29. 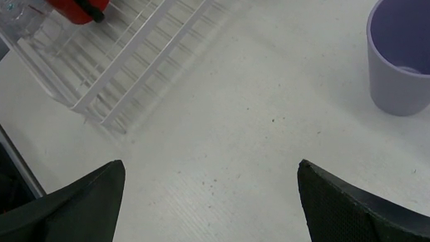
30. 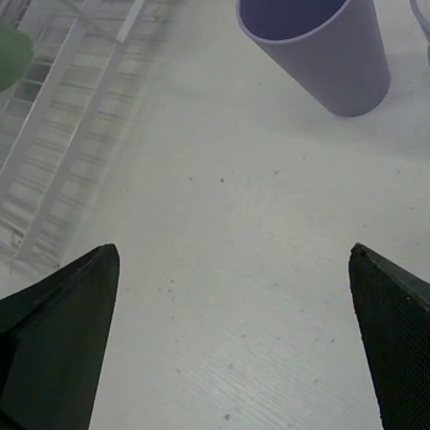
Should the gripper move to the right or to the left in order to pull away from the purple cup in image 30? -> left
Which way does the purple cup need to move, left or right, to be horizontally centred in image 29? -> left
